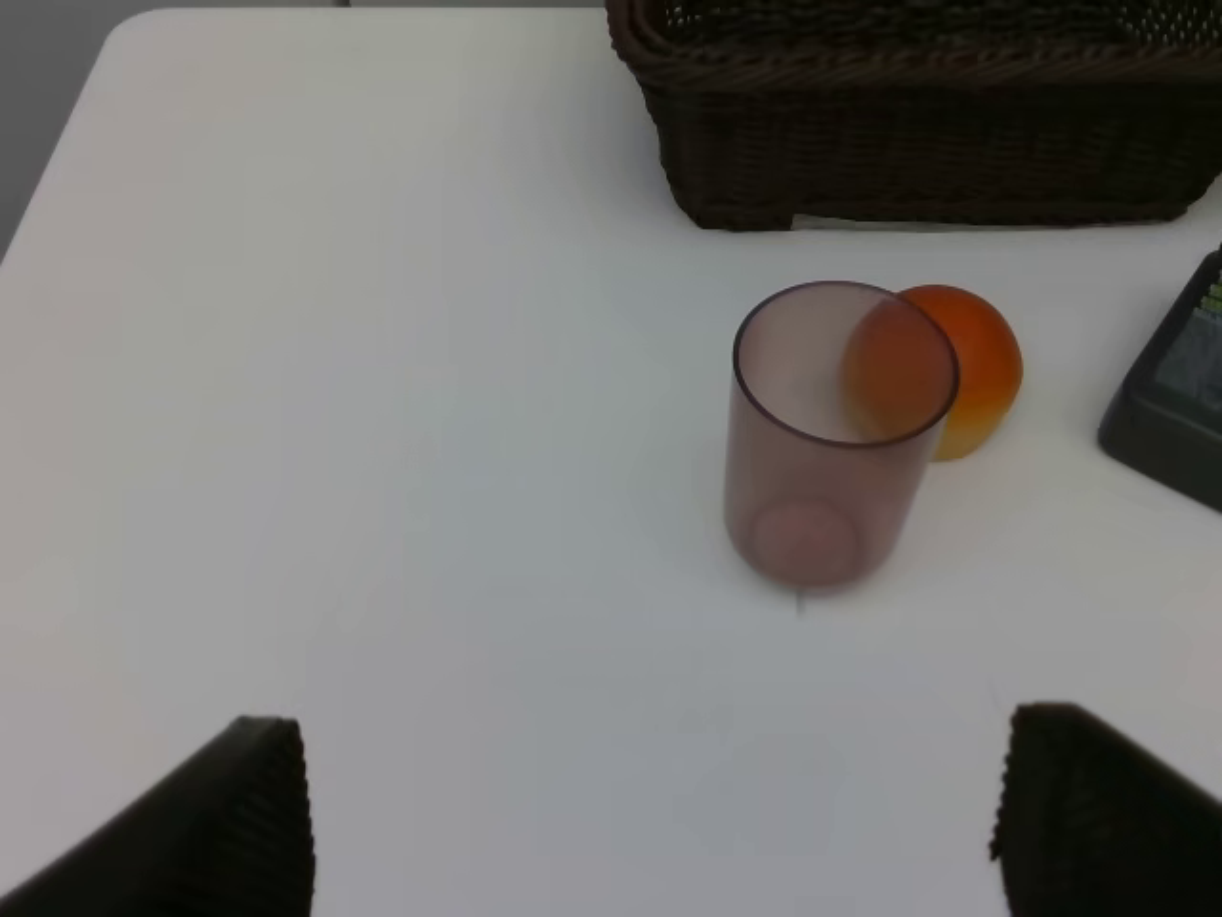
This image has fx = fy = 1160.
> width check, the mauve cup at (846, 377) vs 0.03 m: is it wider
Yes.
